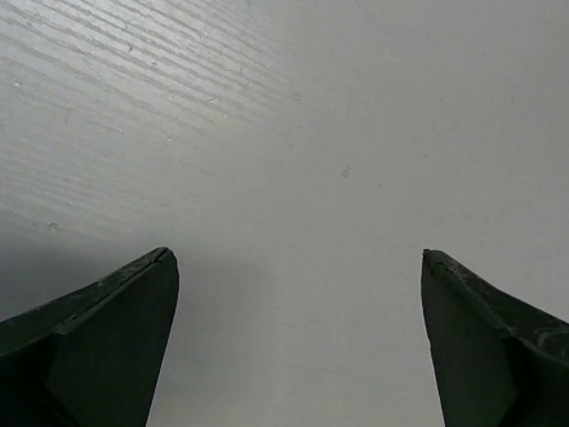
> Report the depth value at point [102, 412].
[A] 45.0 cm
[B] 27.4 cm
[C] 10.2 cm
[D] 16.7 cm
C
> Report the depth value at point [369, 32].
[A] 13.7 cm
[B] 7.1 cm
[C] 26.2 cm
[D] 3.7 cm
C
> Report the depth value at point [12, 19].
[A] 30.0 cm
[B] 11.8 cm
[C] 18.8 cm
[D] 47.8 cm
C
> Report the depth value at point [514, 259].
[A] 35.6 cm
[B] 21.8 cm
A
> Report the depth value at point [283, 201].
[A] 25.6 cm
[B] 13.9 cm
A
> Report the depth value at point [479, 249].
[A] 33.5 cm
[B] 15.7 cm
A
